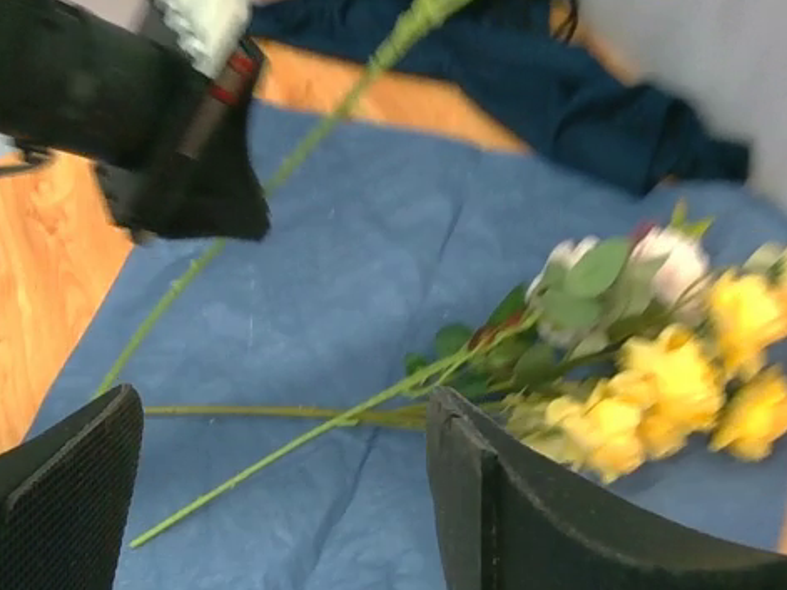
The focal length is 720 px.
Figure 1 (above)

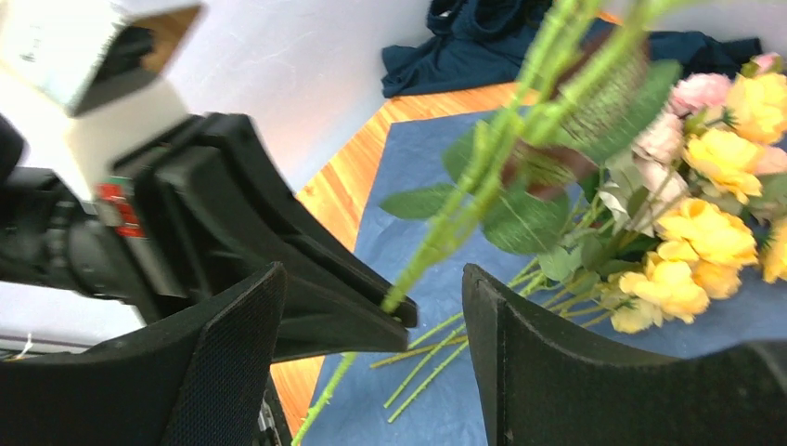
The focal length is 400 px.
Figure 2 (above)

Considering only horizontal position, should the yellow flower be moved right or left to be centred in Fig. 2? Left
